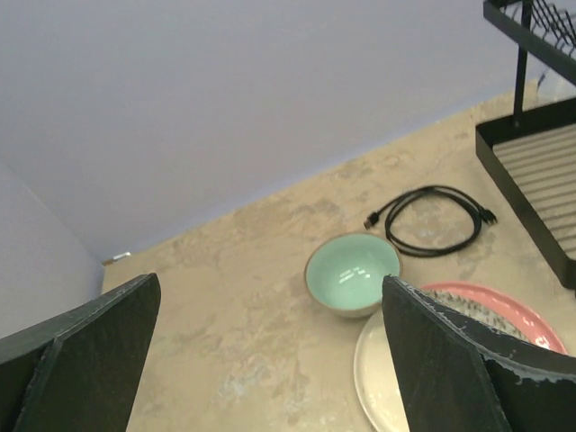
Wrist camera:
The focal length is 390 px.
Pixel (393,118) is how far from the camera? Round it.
73 centimetres
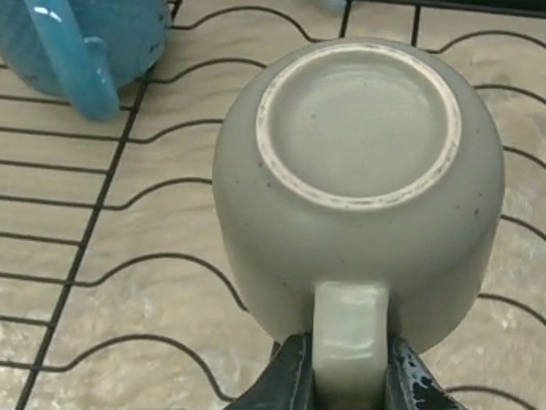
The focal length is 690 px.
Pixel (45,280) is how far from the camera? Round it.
30 centimetres
